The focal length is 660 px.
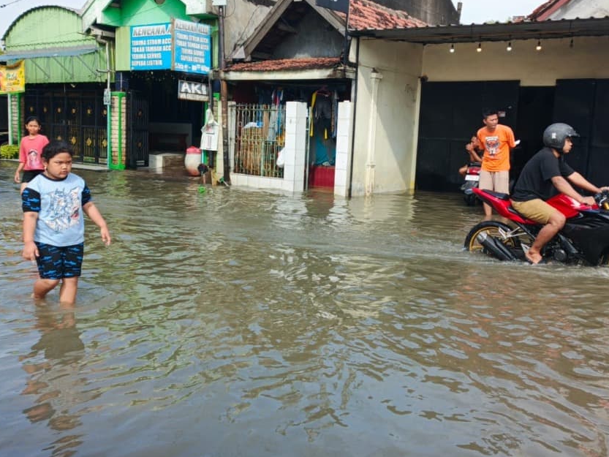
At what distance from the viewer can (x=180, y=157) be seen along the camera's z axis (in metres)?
22.4

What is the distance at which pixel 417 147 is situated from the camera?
1683cm

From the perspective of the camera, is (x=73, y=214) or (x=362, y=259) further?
(x=362, y=259)

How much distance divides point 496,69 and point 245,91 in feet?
21.5

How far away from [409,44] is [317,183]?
405 cm

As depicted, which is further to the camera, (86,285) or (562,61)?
(562,61)

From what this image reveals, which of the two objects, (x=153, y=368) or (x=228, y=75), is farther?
(x=228, y=75)

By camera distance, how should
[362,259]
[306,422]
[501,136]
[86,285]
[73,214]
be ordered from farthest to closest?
[501,136], [362,259], [86,285], [73,214], [306,422]

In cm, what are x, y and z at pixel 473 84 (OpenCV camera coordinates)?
(403, -344, 1562)

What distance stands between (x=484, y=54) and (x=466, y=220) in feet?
18.1

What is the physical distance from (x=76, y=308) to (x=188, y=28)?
1270 cm

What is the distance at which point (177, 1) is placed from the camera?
62.7 feet

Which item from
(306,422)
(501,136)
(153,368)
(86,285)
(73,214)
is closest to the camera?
(306,422)

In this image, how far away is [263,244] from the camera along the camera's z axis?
29.3 feet

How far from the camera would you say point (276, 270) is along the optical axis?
291 inches

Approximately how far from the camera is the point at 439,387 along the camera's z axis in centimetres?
414

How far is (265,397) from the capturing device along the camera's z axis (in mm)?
3928

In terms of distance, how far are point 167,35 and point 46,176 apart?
1300 cm

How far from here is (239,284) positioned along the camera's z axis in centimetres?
668

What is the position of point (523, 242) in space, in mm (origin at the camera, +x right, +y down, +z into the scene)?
(2736, 173, 8125)

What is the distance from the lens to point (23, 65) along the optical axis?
23020mm

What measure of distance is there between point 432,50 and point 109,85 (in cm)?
1042

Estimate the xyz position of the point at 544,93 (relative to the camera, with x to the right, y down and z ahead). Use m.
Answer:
(5.90, -3.31, 16.06)
